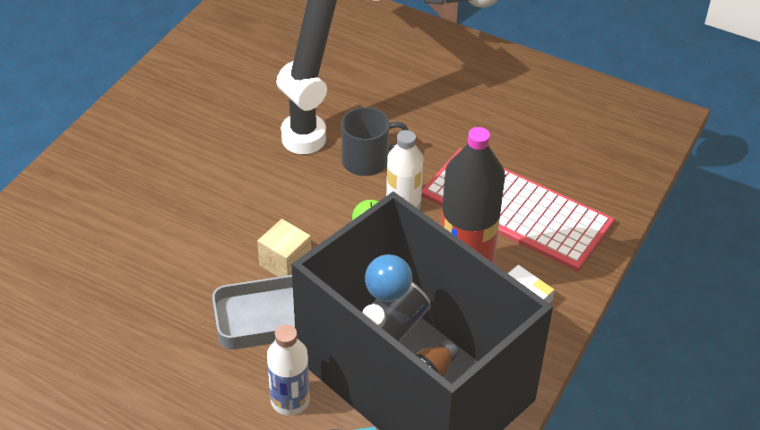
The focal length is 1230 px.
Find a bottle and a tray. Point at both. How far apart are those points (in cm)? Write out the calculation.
Bottle: pixel (474, 194), depth ≈ 177.1 cm
Tray: pixel (253, 311), depth ≈ 191.2 cm
Difference in the image plane ≈ 37.7 cm
Depth difference = 191.2 − 177.1 = 14.1 cm
Distance = √(difference in the image plane² + depth difference²) = √(37.7² + 14.1²) = 40.3 cm
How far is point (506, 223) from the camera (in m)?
2.030
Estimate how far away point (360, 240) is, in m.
1.779
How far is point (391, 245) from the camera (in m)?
1.855
